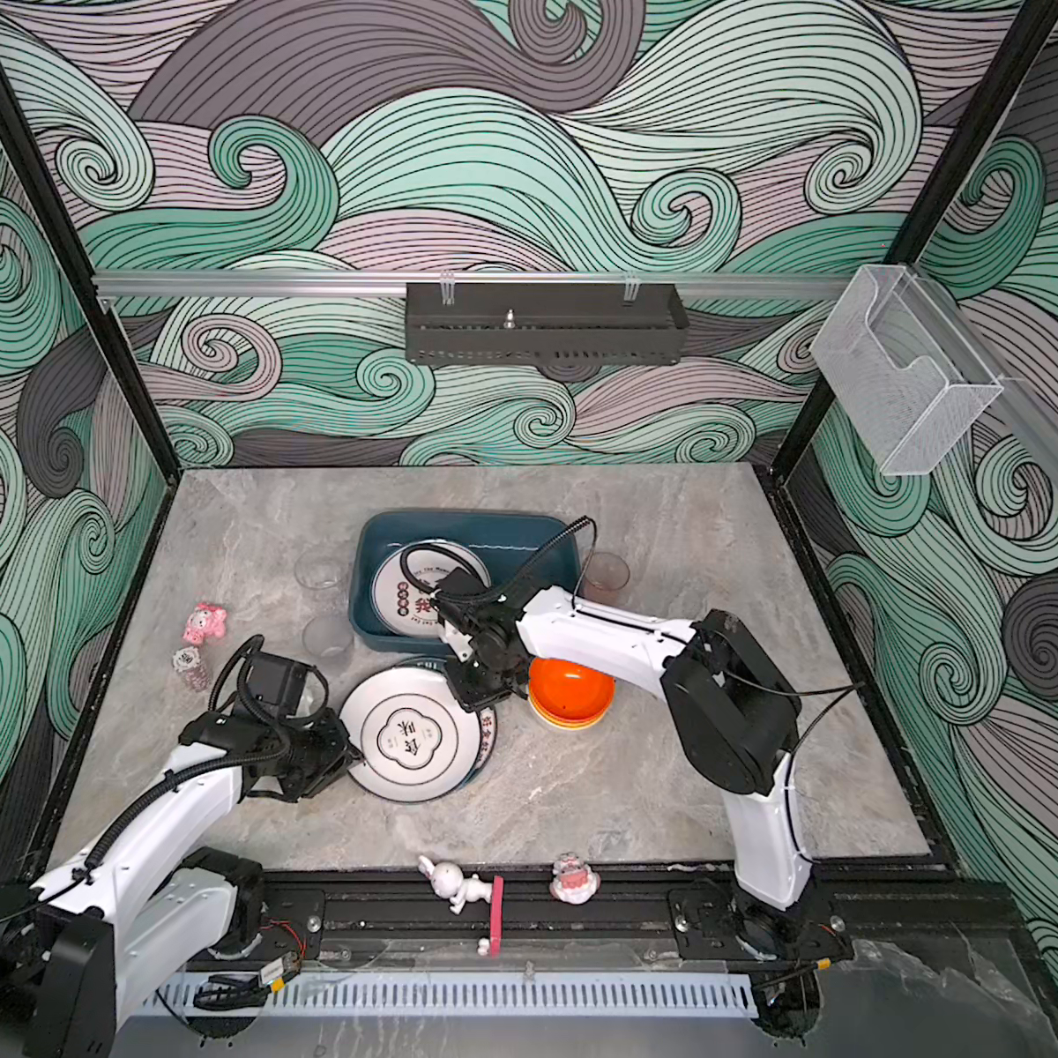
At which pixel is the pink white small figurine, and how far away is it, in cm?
(574, 881), 74.9 cm
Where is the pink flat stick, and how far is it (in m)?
(497, 883), 0.739 m
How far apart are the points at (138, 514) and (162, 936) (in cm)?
79.9
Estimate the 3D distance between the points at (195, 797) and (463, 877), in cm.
37.5
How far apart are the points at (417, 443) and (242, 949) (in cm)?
84.7
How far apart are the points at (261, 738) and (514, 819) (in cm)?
38.6
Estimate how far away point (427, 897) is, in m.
0.769
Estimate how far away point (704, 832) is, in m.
0.822
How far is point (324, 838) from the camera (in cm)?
81.7
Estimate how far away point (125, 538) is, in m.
1.126
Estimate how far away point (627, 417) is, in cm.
121.9
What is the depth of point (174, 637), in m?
0.997
